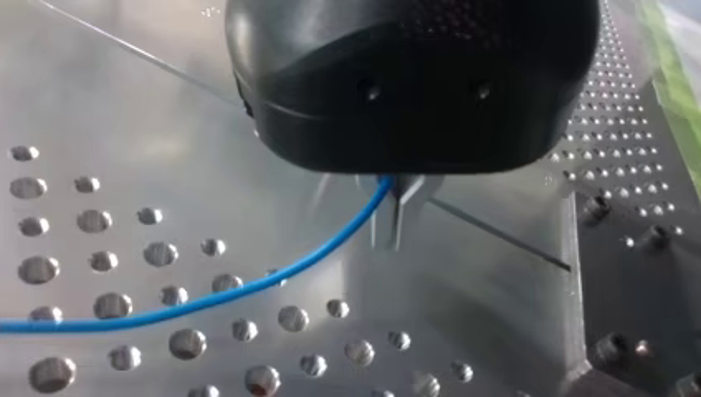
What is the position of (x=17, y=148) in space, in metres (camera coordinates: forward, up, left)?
(0.146, 0.019, 0.098)

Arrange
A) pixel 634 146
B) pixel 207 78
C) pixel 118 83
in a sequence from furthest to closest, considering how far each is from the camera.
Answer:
1. pixel 634 146
2. pixel 207 78
3. pixel 118 83

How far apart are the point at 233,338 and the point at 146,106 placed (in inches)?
3.75

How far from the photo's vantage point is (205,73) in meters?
0.203

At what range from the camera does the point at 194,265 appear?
139 mm

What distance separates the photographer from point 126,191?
149 mm

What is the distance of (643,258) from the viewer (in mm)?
214

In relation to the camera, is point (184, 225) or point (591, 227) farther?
point (591, 227)

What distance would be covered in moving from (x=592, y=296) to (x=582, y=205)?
5.6 centimetres

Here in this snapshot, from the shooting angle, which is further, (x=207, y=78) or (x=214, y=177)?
(x=207, y=78)

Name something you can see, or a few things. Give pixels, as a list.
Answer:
- blue cable (248, 286)

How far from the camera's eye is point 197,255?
0.142 metres

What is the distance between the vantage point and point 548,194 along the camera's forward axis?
0.231 m

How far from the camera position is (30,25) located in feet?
0.608

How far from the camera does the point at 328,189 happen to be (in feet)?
0.592

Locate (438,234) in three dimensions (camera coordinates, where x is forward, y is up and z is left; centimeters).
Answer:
(18.5, -0.7, -3.0)

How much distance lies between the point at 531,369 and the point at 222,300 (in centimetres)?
9.5

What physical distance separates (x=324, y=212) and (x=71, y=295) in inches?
3.12
